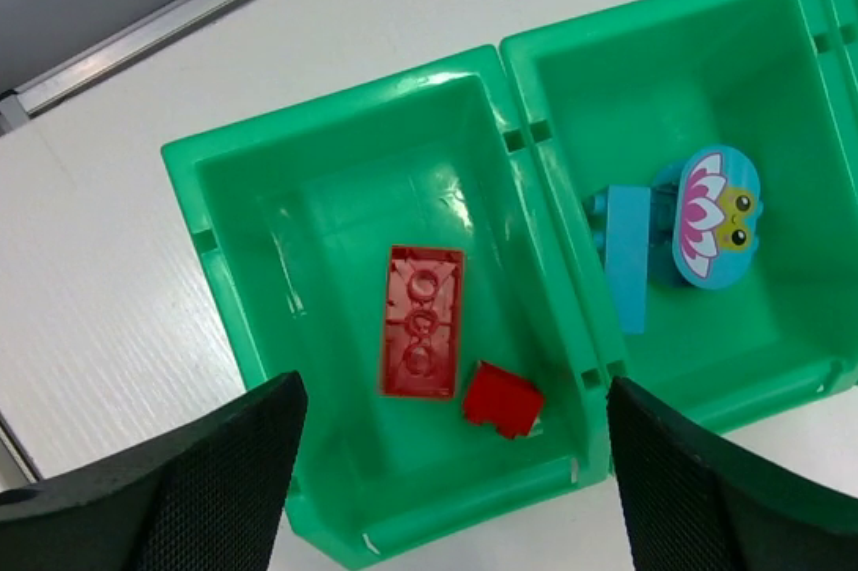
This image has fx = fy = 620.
To place the light blue lego at column 617, row 211 at the horizontal centre of the image, should we move it left or right?
Left
As seen from the wrist camera, should the green tray at column 299, row 195 be pushed left or right so that it lines up with the gripper?
Right
Can you tell me whether moving the gripper 0.2 meters forward would leave its fingertips short of the light blue lego at column 617, row 211? True or false?
False
